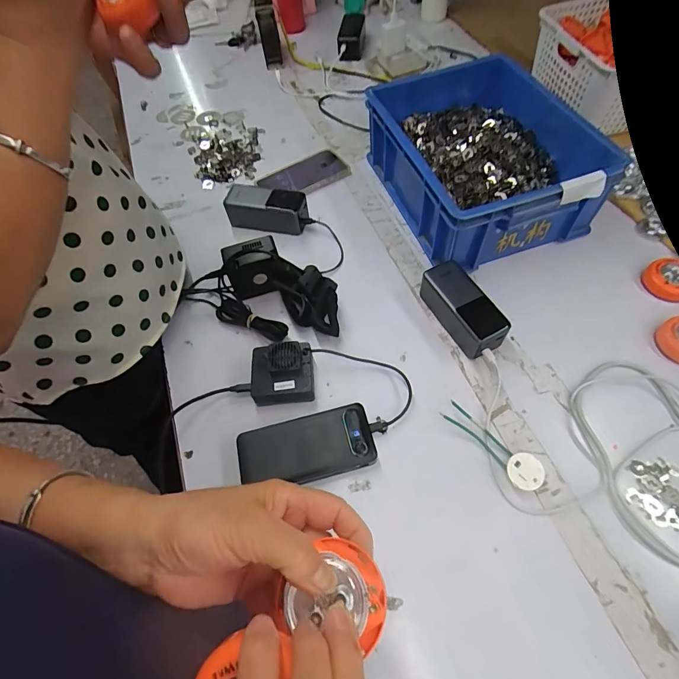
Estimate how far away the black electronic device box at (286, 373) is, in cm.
51.4
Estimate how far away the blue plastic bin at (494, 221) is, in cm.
65.8
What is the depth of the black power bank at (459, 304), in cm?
54.2
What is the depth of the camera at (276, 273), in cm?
55.9
